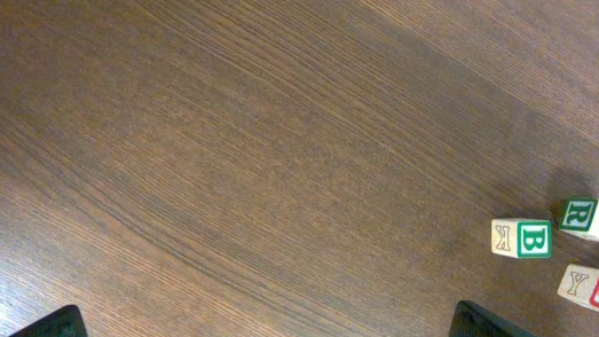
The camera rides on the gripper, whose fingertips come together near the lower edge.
What's the remaining forward stroke to the green-faced cube near <594, 220>? (in cm) -> 19.2 cm.
How far apart sideways are the gripper tips and the green-faced cube near <594, 220>, and in what direction? (in cm) -> Right by 26.7 cm.
